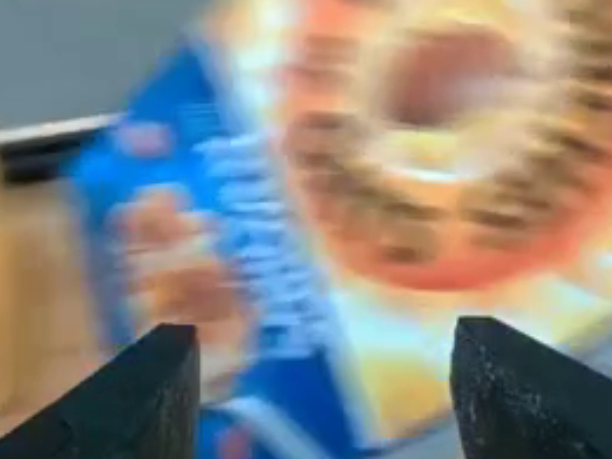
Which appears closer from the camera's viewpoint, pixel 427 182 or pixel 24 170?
pixel 427 182

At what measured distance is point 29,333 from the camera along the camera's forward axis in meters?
0.40

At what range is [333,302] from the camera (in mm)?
276

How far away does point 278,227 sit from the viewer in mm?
293

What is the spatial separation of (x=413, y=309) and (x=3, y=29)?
63.59 inches

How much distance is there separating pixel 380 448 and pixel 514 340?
0.560 feet

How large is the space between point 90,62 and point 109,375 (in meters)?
1.59

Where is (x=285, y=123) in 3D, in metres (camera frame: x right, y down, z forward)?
(-0.008, -0.041, 0.297)

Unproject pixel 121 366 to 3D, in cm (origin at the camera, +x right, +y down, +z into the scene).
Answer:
(-2.1, 1.5, 8.5)

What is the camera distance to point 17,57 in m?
1.60

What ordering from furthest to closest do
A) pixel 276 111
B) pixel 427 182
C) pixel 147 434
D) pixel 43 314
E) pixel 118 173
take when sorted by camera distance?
pixel 43 314
pixel 118 173
pixel 276 111
pixel 427 182
pixel 147 434

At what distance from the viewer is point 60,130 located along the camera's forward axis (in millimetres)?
435

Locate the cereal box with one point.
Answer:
(528, 88)

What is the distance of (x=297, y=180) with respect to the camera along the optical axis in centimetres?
29.2

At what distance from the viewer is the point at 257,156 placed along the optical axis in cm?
30.2

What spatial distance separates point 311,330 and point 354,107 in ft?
0.27

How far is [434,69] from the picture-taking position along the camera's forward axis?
0.866ft

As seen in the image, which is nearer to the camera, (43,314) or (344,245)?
(344,245)
